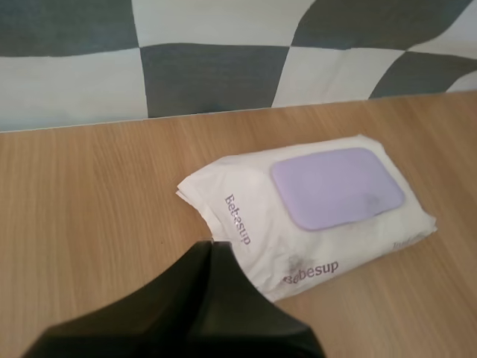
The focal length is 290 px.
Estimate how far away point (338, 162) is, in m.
0.267
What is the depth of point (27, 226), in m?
0.267
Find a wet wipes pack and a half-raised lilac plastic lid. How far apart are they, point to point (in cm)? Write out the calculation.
Wet wipes pack: at (305, 212), depth ≈ 23.5 cm
Half-raised lilac plastic lid: at (333, 188), depth ≈ 25.1 cm
Offset across the image ≈ 3.3 cm
Depth offset = 25.1 − 23.5 = 1.6 cm
Distance = √(offset across the image² + depth offset²) = √(3.3² + 1.6²) = 3.7 cm
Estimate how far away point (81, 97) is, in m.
0.290
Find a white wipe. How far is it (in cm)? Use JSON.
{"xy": [285, 259], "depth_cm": 22.7}
